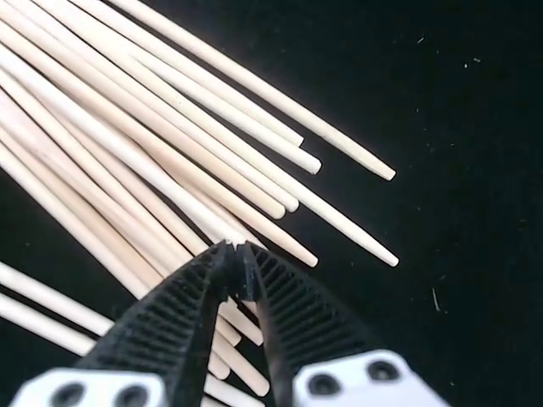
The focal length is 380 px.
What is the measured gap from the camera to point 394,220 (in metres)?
0.15

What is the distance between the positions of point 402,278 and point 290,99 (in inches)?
3.19

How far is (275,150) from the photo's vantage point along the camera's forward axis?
0.15 meters

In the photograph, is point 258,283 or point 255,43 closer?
point 258,283

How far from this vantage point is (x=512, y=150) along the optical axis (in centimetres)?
15.9

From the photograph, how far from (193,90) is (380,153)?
0.248 feet

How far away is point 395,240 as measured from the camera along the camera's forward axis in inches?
5.88

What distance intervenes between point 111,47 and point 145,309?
0.316 feet

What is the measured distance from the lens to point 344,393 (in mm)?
72

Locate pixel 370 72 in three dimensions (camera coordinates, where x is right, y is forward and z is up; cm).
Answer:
(4.1, 15.4, 5.0)

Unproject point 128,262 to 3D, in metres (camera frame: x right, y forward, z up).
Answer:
(-0.047, 0.133, -0.022)

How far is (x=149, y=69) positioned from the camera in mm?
141

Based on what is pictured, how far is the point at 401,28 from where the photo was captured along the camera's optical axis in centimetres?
15.8

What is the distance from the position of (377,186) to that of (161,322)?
96mm

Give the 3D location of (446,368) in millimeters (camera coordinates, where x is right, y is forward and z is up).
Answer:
(69, 148, -65)

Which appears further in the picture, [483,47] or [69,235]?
[483,47]

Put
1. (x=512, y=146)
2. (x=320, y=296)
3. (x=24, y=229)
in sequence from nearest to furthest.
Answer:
(x=320, y=296)
(x=24, y=229)
(x=512, y=146)

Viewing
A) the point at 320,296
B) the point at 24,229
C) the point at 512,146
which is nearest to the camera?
the point at 320,296

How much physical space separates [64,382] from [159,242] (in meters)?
0.07

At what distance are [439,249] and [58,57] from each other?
0.516 feet

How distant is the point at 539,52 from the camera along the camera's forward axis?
0.542 feet

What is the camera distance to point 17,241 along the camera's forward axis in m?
0.13

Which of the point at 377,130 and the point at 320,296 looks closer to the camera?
the point at 320,296
